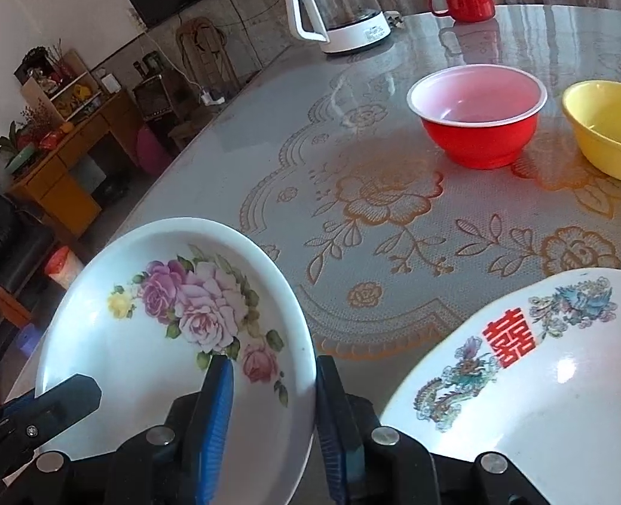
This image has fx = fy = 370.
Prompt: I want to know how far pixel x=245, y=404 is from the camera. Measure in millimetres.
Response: 125 millimetres

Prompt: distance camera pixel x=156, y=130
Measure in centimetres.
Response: 246.3 centimetres

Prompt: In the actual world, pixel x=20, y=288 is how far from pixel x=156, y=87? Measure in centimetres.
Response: 166.5 centimetres

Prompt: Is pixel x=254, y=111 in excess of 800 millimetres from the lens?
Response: No

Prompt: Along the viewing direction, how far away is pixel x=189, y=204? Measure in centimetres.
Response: 39.7 centimetres

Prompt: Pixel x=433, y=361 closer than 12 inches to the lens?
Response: Yes

